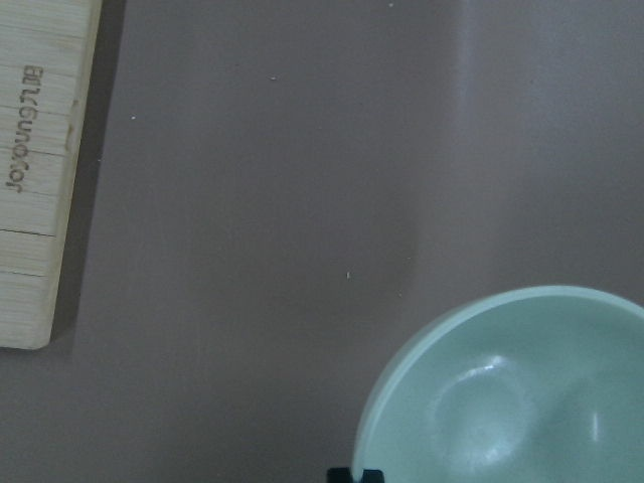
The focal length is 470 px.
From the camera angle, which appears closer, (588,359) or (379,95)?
(588,359)

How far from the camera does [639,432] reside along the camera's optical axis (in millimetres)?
187

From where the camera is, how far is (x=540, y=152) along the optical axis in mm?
308

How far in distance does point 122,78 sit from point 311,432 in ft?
0.788

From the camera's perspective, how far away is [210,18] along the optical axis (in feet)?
0.923

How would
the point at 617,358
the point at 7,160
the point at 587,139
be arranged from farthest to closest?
1. the point at 587,139
2. the point at 7,160
3. the point at 617,358

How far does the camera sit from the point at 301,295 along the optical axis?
0.287m

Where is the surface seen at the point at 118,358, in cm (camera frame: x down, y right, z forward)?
(6.7, -11.9, 27.3)

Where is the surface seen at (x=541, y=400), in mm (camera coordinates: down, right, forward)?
(68, 95, 203)

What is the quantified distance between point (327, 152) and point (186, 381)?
0.533 feet

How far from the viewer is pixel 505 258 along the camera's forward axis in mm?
304

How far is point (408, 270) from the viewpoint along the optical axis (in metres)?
0.296

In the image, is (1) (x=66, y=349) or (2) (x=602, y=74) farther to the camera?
(2) (x=602, y=74)

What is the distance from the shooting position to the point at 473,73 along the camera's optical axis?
0.302 m

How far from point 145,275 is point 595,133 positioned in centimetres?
30.4

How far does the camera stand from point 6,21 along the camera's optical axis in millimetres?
255

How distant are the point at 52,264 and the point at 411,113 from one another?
0.752ft

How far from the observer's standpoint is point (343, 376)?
0.290 metres

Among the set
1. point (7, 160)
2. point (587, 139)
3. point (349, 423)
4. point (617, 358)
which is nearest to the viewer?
point (617, 358)

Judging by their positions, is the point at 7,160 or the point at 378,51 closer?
the point at 7,160

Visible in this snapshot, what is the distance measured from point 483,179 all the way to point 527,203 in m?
0.034

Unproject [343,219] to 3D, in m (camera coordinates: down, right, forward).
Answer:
(-0.015, 0.013, 0.291)

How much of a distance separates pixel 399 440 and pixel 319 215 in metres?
0.141
